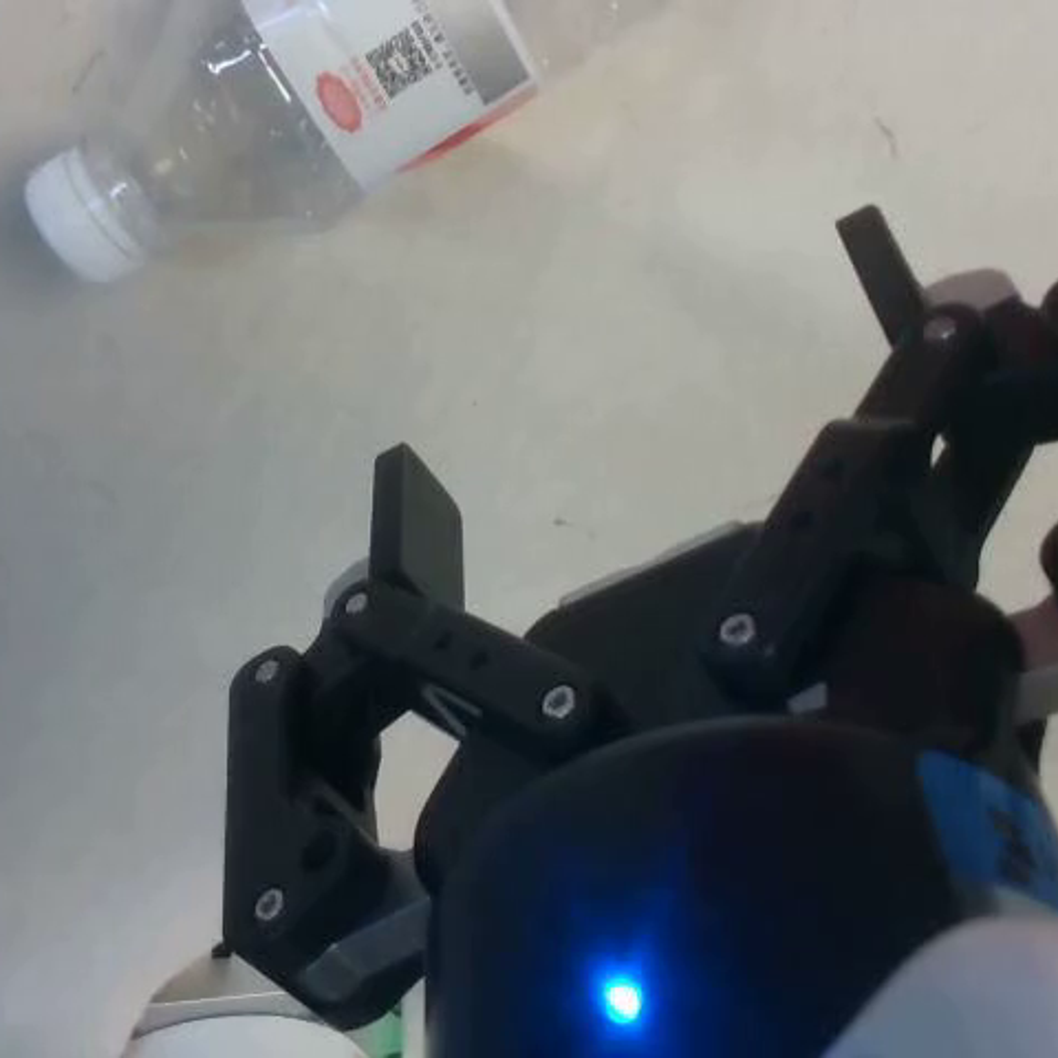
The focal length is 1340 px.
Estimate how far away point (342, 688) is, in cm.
17.7
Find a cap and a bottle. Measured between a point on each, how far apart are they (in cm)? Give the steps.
Cap: at (76, 219), depth ≈ 32.0 cm
Bottle: at (276, 109), depth ≈ 29.9 cm
Difference across the image ≈ 5.4 cm
Depth difference = 32.0 - 29.9 = 2.1 cm
Straight-line distance = sqrt(difference across the image^2 + depth difference^2) = sqrt(5.4^2 + 2.1^2) = 5.8 cm
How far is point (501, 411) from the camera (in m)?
0.433
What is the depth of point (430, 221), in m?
0.388
